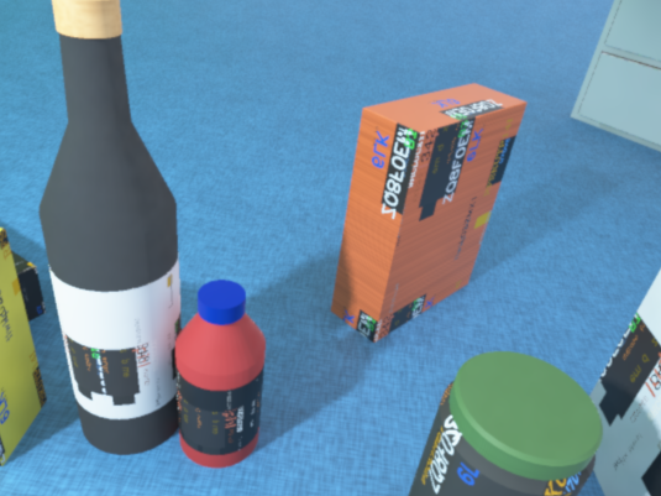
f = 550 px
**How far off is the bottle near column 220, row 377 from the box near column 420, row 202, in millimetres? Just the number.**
223

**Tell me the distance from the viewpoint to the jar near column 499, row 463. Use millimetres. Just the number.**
261

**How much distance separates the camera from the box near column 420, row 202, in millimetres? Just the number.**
467

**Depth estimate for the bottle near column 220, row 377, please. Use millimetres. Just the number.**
349

